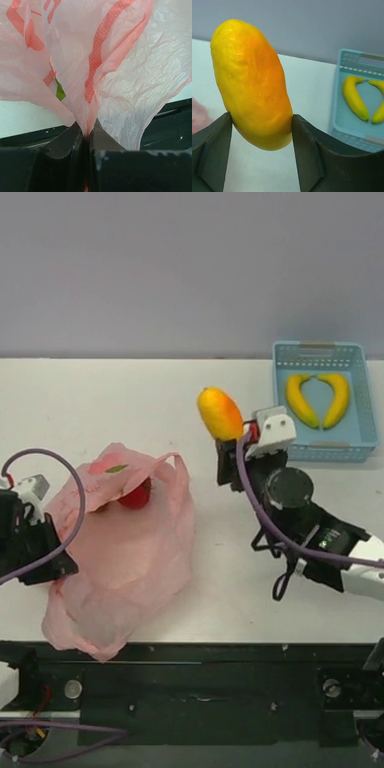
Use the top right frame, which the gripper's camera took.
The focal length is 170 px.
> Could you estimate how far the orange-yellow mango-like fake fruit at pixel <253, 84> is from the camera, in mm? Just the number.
122
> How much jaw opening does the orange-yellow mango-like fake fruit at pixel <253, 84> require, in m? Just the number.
0.051
